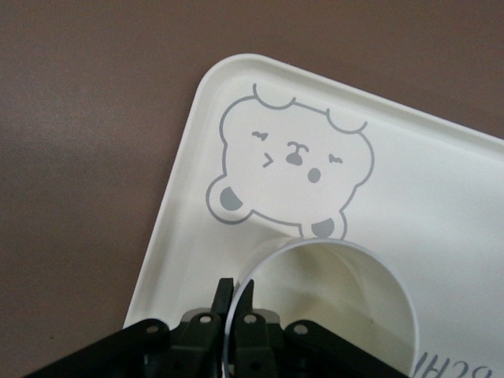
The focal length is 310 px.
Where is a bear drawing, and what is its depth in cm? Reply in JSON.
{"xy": [291, 165], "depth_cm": 19.6}
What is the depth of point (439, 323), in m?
0.206
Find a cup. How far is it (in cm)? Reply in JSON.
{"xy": [339, 302], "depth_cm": 18.0}
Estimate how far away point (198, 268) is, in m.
0.192
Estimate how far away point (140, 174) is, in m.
0.192
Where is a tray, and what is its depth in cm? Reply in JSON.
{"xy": [442, 197], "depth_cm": 20.4}
